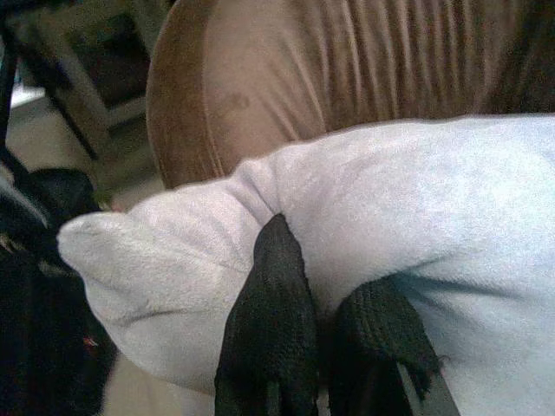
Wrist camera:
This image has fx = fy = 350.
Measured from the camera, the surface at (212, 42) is 18.7 inches away.
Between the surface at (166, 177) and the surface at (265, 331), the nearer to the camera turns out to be the surface at (265, 331).
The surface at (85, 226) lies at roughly 3.8 inches from the camera.
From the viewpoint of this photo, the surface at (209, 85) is 17.9 inches away.
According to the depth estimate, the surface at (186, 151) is 17.5 inches from the camera.
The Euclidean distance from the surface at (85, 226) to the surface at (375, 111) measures 25.6 inches.
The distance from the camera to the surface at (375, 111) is 26.4 inches.
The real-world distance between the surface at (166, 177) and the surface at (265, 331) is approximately 16.8 inches.
